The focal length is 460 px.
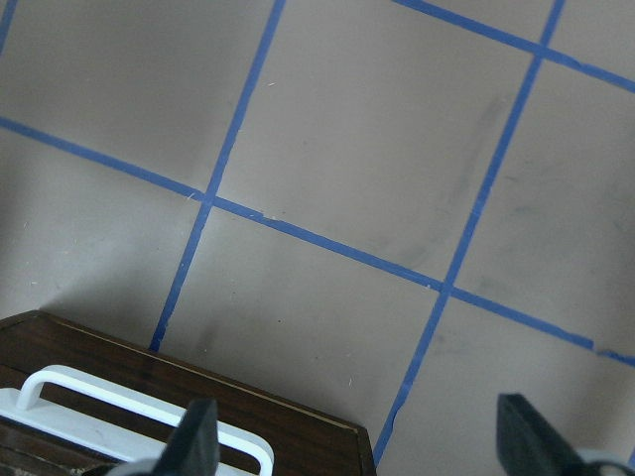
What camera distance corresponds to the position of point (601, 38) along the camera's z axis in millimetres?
424

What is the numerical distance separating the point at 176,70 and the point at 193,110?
0.133 feet

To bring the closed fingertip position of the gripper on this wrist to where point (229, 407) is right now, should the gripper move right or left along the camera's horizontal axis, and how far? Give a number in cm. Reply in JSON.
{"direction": "left", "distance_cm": 9.0}

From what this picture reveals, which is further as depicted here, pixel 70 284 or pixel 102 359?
pixel 70 284

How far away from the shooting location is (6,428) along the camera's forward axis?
27.3 cm

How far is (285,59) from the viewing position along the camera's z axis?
43.2 cm

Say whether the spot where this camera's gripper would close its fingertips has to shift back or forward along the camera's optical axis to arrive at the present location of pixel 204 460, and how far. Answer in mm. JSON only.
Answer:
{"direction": "back", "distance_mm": 29}

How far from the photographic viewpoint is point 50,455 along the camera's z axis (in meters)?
0.265

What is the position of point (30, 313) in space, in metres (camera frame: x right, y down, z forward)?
(-0.274, 0.070, 0.436)

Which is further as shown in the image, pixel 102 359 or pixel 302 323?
pixel 302 323

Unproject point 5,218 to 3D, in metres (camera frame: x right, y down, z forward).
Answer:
(-0.307, -0.021, 0.450)

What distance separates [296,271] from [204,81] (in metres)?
0.199

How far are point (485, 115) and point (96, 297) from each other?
414 mm

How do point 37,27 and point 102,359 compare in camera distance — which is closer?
point 102,359

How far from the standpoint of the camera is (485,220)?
43.9 cm

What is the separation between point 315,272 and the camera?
1.463ft

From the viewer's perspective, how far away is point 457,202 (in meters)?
0.438

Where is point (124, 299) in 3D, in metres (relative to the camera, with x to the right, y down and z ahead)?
(-0.191, 0.059, 0.453)

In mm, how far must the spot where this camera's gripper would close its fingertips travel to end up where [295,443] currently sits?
251

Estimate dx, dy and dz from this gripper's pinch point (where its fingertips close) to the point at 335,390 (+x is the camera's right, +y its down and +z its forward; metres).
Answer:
(0.004, 0.090, 0.293)

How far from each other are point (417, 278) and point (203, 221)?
0.698 feet

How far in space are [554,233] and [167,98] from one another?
39.0 centimetres

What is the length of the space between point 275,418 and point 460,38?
0.387m

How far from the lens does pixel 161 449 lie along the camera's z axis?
0.983 feet

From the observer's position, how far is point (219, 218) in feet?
1.458
